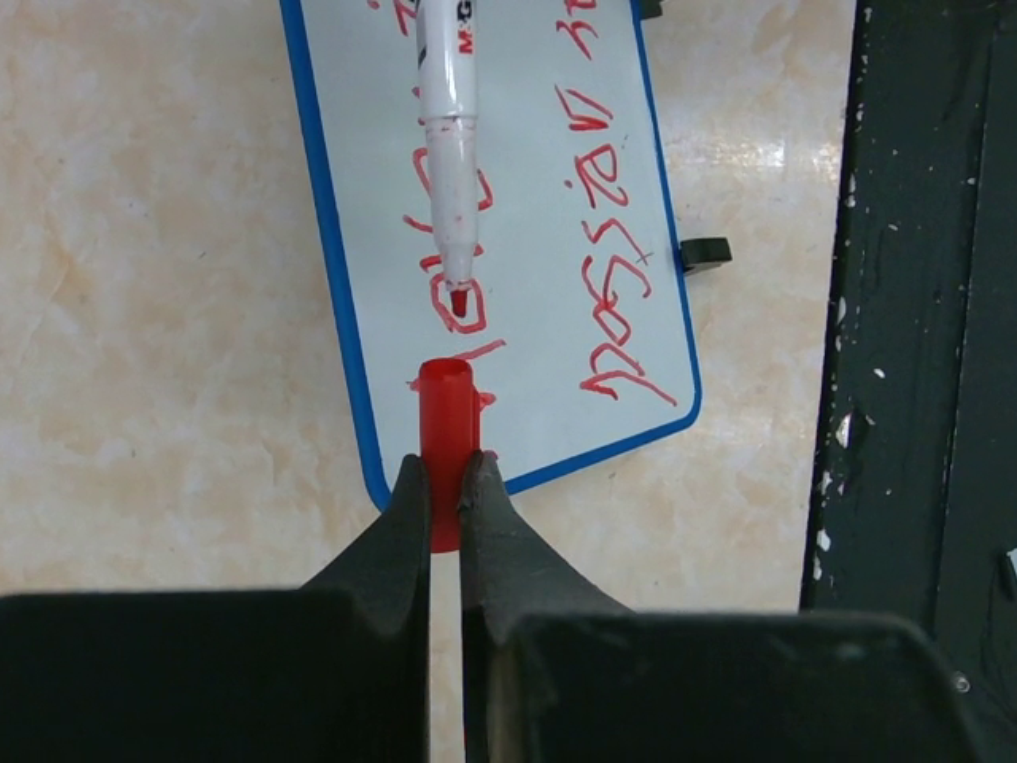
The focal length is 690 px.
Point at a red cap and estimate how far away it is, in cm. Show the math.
Position in the image: (445, 418)
Edge pixels: (421, 457), (473, 452)
Apparent size = √((473 - 421)² + (457 - 452)²) = 52 px
Physical size ≈ 1.1 cm
Distance = focal length · physical size / apparent size = 690 · 1.1 / 52 = 14.6 cm
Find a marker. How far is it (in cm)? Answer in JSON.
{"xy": [448, 175], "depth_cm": 11.6}
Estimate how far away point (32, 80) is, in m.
0.426
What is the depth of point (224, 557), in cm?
41.8
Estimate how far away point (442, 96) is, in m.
0.111
